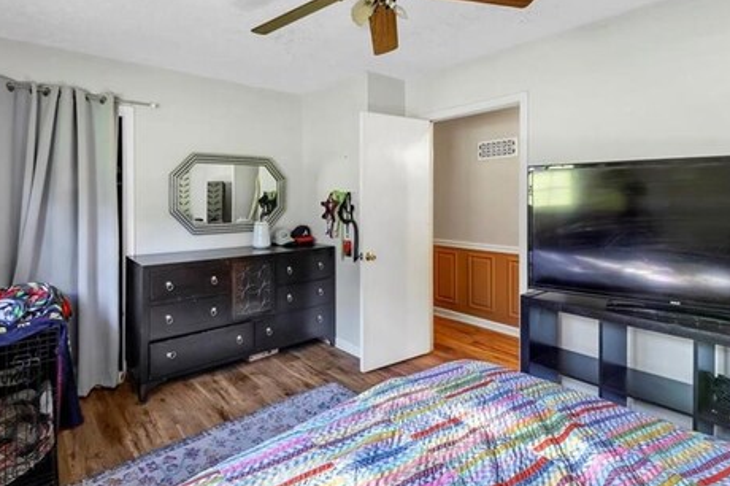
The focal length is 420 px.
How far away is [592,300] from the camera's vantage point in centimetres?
255

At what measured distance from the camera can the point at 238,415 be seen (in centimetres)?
254

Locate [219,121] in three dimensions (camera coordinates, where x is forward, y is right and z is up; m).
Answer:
(3.36, -1.22, 1.01)

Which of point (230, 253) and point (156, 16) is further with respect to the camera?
point (230, 253)

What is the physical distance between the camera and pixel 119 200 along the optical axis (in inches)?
114

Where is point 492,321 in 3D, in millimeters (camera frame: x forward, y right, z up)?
(4480, 1241, -776)

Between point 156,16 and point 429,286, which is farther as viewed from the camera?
point 429,286

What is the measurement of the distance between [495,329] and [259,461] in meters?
3.74

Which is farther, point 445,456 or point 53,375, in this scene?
point 53,375

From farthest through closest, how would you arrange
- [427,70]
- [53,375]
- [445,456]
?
[427,70], [53,375], [445,456]

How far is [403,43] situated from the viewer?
9.03 feet

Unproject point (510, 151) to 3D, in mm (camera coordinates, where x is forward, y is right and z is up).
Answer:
(4266, 1364, 889)

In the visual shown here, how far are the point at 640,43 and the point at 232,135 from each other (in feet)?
9.13

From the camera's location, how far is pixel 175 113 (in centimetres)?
310

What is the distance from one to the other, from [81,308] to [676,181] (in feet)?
11.1

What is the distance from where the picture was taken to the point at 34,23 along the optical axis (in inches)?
84.0

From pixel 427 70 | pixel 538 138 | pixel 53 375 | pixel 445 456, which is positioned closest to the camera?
pixel 445 456

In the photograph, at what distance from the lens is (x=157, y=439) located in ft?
7.42

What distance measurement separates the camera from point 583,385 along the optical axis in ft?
9.11

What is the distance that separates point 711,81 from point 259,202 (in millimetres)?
2985

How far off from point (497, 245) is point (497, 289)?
439 mm

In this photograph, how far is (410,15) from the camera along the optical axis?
2.34m

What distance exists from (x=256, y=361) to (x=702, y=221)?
2.85m
